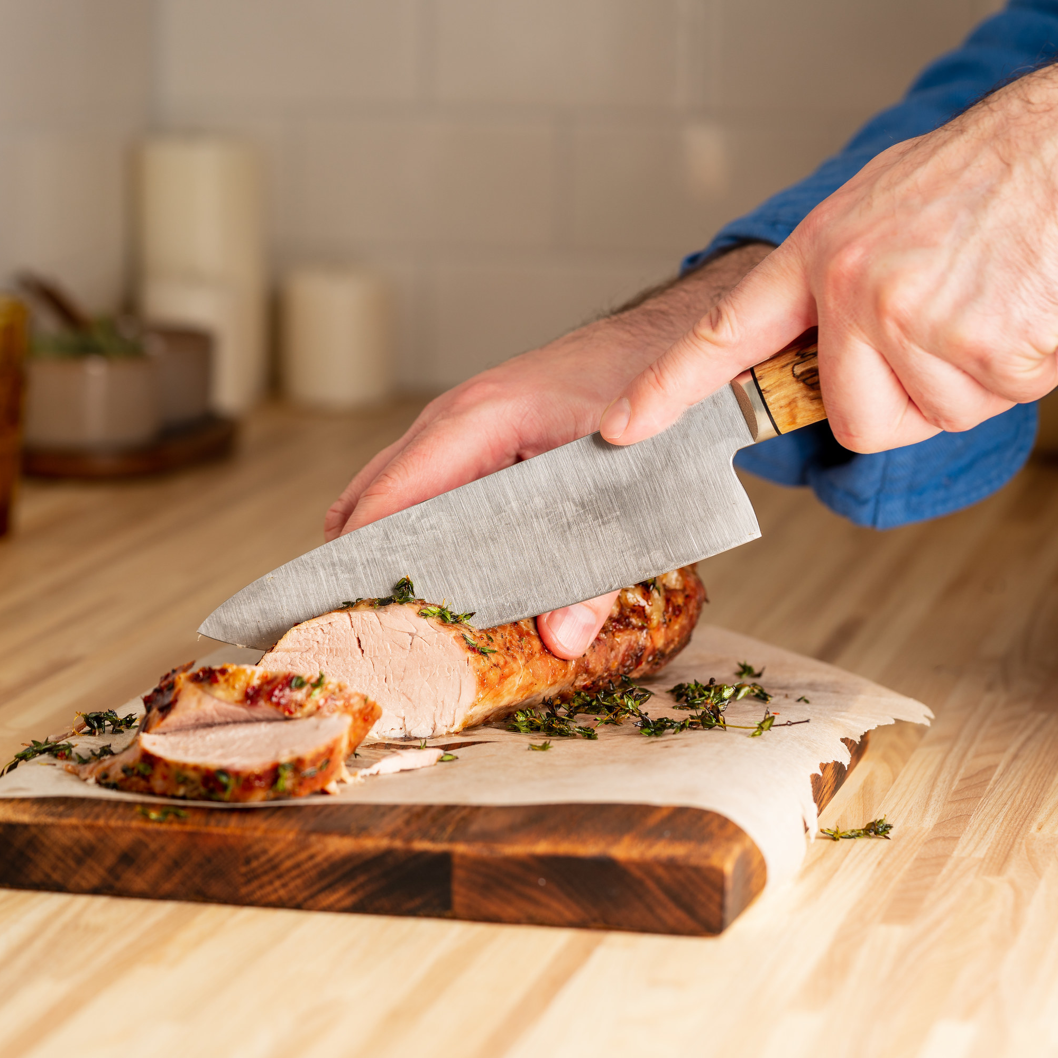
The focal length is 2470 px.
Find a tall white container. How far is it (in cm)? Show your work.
Pixel: (207, 256)
Edge pixels: (181, 135), (238, 414)
Span in pixels = sqrt((238 - 181)**2 + (414 - 135)**2) = 285 px
Real span ~ 17.0 cm
Depth = focal length * real span / span in pixels = 2470 * 17.0 / 285 = 147.3 cm
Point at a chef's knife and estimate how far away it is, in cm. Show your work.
Pixel: (551, 519)
Edge pixels: (213, 638), (822, 414)
Span in pixels = sqrt((822 - 213)**2 + (638 - 414)**2) = 649 px
Real span ~ 22.2 cm
Depth = focal length * real span / span in pixels = 2470 * 22.2 / 649 = 84.5 cm
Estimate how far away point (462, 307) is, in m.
1.550
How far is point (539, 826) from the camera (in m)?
0.755
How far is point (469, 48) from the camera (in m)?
1.497
